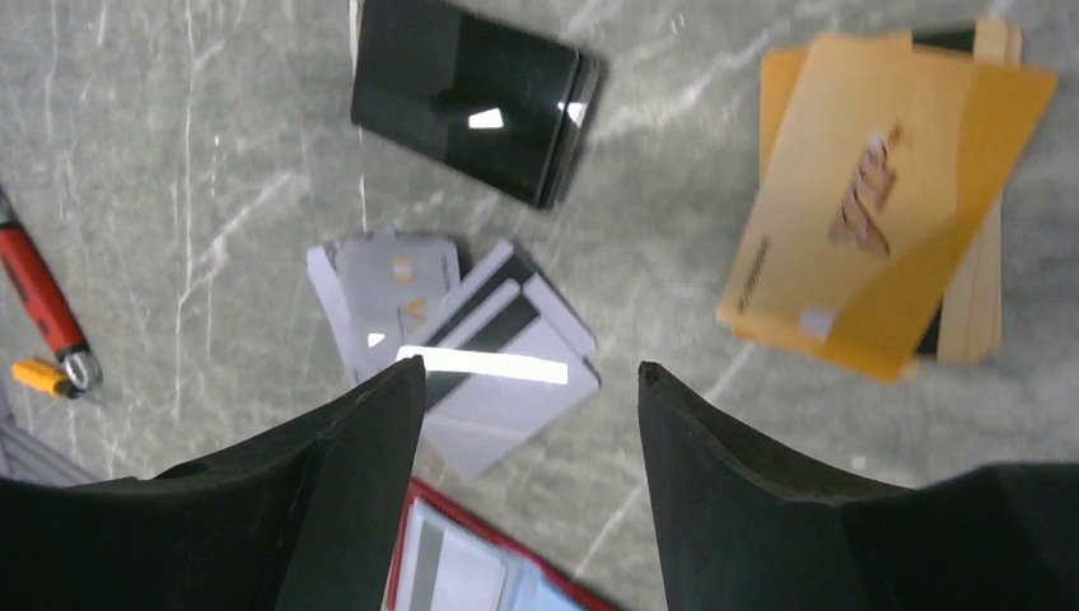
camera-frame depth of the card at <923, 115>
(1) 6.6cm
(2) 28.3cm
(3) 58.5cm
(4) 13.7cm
4
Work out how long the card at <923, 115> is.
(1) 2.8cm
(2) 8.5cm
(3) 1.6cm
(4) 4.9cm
2
